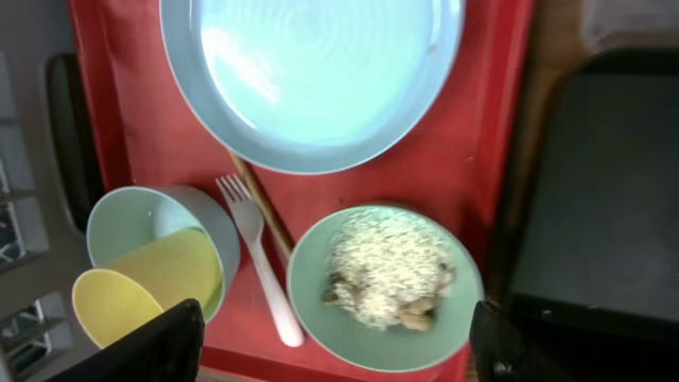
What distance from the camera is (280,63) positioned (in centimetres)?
22.7

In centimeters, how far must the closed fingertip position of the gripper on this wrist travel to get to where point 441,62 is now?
15.4

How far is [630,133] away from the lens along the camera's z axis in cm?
19.5

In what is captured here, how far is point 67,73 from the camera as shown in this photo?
259mm

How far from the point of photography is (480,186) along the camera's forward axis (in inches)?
8.57

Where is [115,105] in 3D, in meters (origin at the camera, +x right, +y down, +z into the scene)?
(-0.176, -0.067, 0.271)

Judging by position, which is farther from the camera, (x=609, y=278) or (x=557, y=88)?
(x=609, y=278)

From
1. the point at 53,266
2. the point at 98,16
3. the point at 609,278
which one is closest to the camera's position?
the point at 609,278

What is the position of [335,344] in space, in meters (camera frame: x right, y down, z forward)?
(0.000, 0.108, 0.240)

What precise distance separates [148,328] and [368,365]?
19.6cm

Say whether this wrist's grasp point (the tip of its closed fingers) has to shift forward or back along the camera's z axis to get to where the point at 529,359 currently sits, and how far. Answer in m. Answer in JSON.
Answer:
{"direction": "back", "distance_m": 0.028}

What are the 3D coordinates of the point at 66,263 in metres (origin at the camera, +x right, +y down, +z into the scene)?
(-0.226, 0.061, 0.285)

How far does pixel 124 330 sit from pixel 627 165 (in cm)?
34.7

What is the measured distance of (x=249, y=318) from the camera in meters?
0.304

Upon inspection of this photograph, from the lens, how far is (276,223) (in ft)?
0.870

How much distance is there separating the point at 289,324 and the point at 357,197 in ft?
0.406

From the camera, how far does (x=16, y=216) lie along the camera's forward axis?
247 millimetres

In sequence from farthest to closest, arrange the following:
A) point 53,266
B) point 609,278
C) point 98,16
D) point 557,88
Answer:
point 53,266 → point 98,16 → point 609,278 → point 557,88

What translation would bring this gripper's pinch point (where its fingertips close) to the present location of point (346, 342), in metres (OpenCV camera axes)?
(0.007, 0.073, 0.149)

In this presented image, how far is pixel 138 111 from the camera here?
0.270 metres

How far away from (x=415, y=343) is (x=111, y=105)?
293 mm

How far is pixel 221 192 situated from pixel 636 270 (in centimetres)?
29.1

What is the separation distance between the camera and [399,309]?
245 mm

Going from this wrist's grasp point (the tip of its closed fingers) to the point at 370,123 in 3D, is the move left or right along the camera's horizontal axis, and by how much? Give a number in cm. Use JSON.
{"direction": "right", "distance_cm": 2.3}

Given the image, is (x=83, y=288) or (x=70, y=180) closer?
(x=83, y=288)

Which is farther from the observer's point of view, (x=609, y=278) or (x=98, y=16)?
(x=98, y=16)
